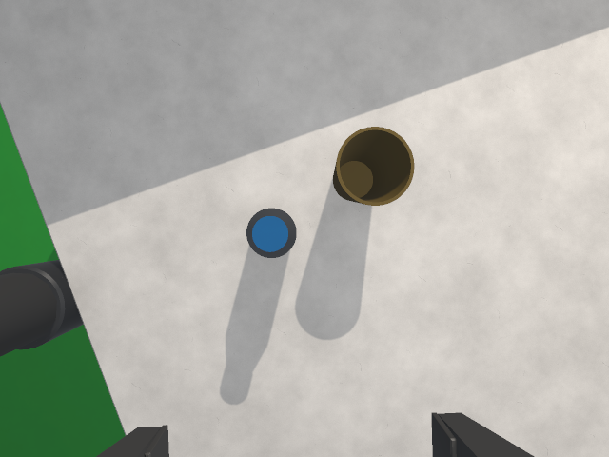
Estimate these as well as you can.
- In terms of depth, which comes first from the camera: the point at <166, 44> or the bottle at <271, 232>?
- The bottle at <271, 232> is the nearer one.
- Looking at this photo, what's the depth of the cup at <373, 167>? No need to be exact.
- Around 468 mm.
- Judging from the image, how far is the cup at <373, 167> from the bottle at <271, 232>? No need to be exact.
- The distance is about 175 mm.
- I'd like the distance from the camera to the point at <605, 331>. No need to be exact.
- Estimated at 502 mm.
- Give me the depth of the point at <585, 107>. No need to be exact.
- The camera is 499 mm from the point at <585, 107>.
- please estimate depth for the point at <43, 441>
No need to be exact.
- 1340 mm or so.
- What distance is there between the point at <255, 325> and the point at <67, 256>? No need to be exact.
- Best guess: 224 mm.
